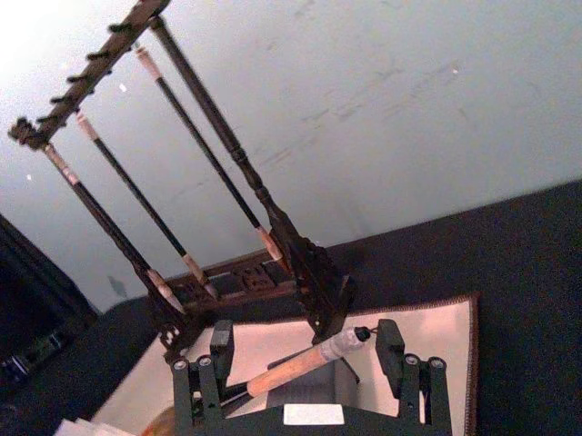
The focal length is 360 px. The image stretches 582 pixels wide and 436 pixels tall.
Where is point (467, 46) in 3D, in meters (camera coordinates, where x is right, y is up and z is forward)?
(0.172, 0.166, 0.342)

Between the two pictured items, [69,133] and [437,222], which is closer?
[437,222]

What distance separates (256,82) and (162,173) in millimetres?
262

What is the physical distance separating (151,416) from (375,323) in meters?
0.29

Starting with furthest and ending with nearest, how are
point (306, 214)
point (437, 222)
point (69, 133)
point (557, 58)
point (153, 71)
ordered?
point (69, 133)
point (306, 214)
point (437, 222)
point (557, 58)
point (153, 71)

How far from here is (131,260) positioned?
47.3 cm

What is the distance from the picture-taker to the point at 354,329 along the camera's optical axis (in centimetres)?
22.7

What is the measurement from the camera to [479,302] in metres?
0.30

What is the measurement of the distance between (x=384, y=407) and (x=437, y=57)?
0.33 m

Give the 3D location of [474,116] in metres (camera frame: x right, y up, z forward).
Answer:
(0.194, 0.107, 0.373)

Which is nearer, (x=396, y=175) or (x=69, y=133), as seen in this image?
(x=396, y=175)

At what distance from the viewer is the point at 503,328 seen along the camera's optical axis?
0.885ft

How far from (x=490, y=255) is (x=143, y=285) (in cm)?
77.4

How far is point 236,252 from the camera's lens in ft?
2.15

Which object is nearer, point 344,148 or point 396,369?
point 396,369

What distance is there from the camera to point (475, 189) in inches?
16.28

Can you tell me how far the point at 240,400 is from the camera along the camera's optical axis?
284mm

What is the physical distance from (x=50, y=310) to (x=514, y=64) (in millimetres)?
1165

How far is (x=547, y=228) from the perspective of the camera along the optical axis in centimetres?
32.7

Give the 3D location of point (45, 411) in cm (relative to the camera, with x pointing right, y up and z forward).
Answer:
(-42.2, -33.5, 61.6)

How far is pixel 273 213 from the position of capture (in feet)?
1.09

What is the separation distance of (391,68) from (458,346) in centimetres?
28.1

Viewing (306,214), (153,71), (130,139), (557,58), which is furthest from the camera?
(130,139)
